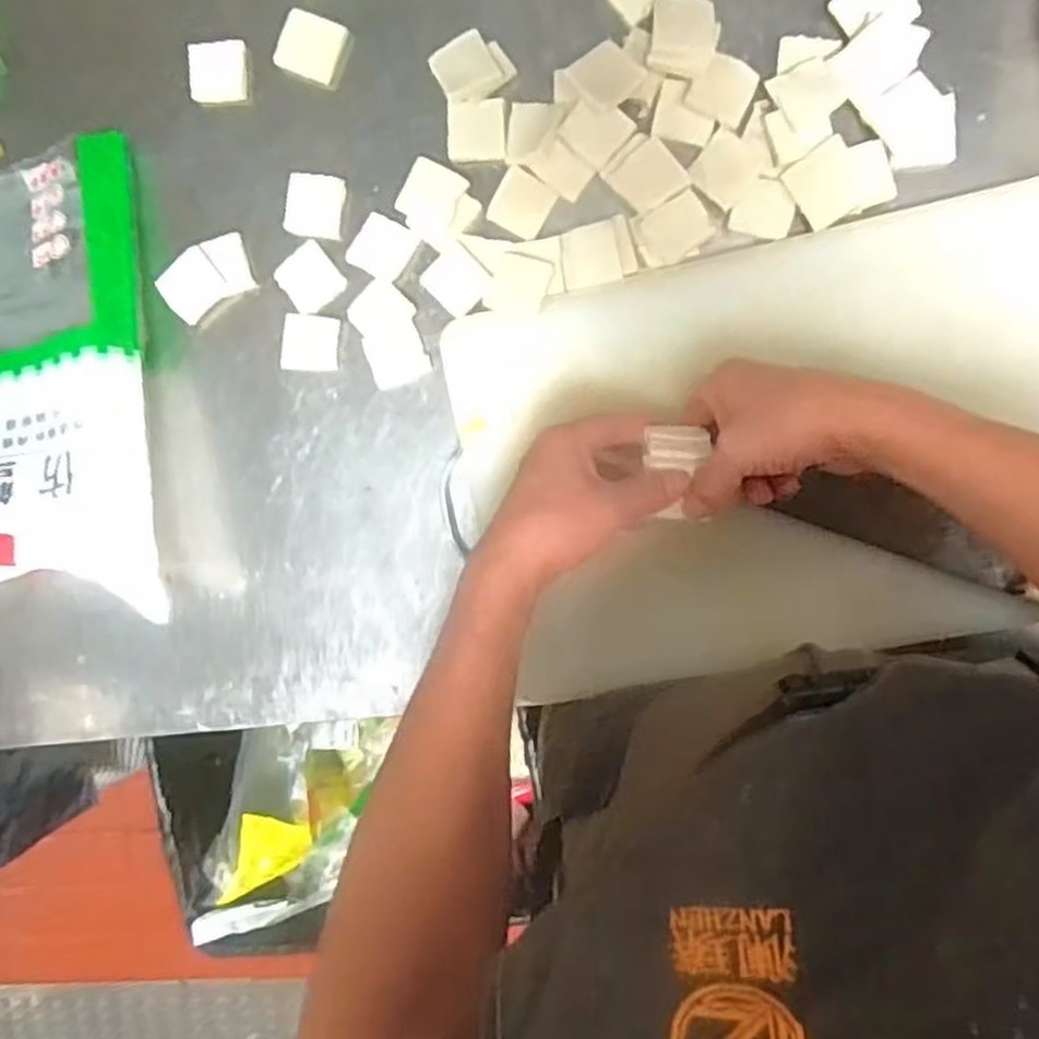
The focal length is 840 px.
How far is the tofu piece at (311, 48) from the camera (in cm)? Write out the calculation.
Edges: (278, 36), (345, 60)
True size ≈ 5.3 cm
Size in pixels = sqrt((345 - 278)^2 + (60 - 36)^2) = 71 px
Depth = focal length * true size / size in pixels = 840 * 5.3 / 71 = 62.7 cm
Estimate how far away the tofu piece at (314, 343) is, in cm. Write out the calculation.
Edges: (281, 343), (339, 343)
True size ≈ 4.5 cm
Size in pixels = 339 - 281 = 58 px
Depth = focal length * true size / size in pixels = 840 * 4.5 / 58 = 65.2 cm
